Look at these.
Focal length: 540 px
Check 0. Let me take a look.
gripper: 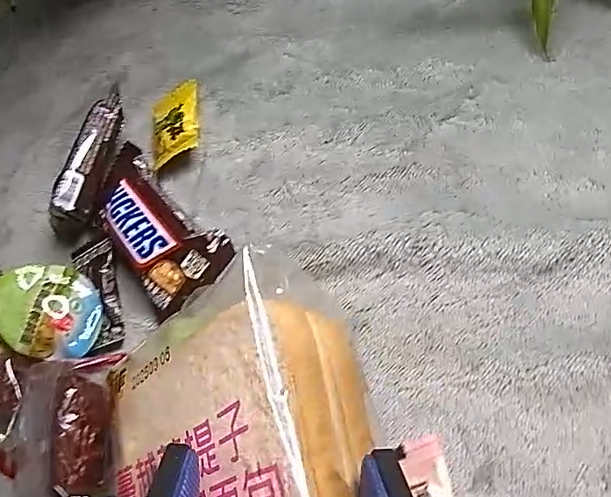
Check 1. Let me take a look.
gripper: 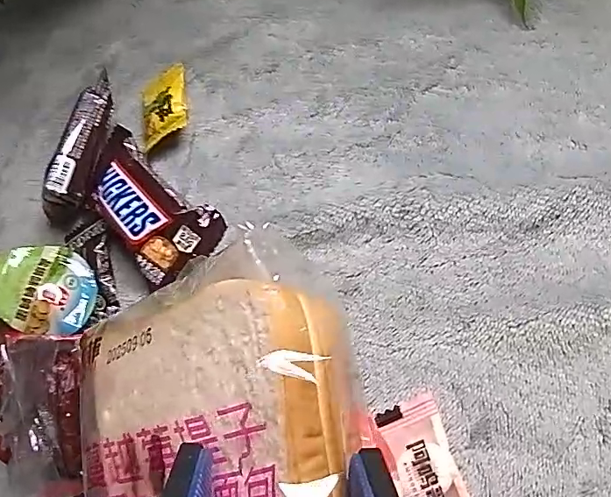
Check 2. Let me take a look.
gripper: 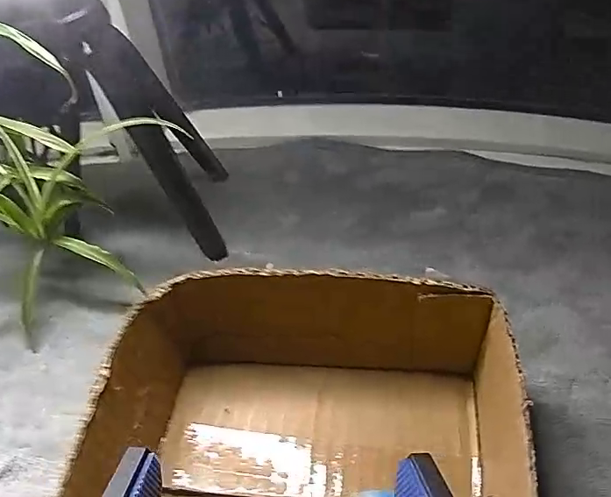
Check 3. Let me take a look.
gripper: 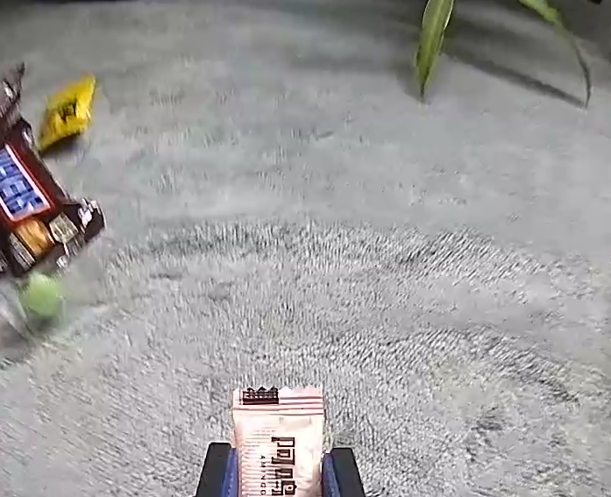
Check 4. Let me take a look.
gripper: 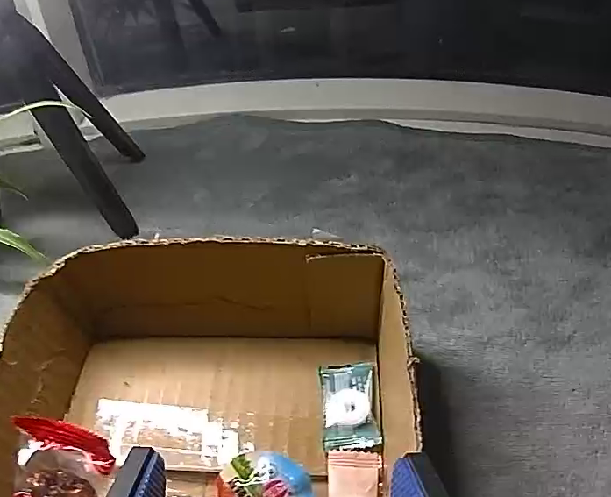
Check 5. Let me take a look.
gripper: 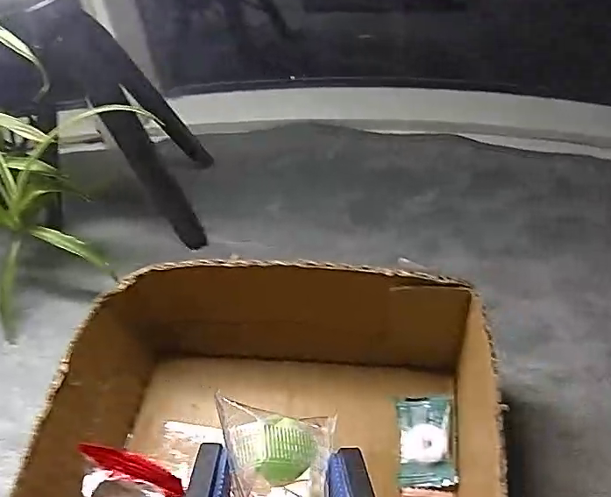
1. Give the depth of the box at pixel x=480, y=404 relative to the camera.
19.4 cm
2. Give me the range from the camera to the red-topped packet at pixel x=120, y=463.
17.5 cm
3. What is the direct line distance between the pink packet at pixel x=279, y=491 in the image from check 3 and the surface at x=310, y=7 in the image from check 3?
26.7 cm
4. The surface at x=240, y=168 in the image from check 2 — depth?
43.9 cm
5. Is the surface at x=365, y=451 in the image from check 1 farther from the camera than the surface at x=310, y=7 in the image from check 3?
nope
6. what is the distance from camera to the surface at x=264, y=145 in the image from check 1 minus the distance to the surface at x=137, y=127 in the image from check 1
-3.5 cm
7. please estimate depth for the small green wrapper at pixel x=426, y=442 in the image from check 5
22.2 cm
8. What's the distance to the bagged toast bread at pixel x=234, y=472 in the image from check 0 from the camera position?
11.2 cm
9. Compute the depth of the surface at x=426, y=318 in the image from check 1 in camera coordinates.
16.9 cm
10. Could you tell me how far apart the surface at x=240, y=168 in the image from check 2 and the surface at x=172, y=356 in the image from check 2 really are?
20.8 cm
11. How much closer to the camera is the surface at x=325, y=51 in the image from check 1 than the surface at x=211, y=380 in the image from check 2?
4.7 cm
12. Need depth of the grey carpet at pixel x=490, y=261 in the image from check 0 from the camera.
17.1 cm
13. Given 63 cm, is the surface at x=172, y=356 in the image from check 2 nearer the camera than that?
yep
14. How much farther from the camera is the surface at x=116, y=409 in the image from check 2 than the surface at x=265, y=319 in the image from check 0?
9.4 cm
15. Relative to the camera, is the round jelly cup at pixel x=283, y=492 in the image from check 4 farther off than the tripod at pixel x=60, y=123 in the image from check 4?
nope
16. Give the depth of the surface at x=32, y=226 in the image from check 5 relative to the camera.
31.6 cm
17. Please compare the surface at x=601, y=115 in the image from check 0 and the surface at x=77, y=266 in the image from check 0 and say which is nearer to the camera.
the surface at x=601, y=115 in the image from check 0
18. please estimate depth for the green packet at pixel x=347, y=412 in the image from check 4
23.5 cm
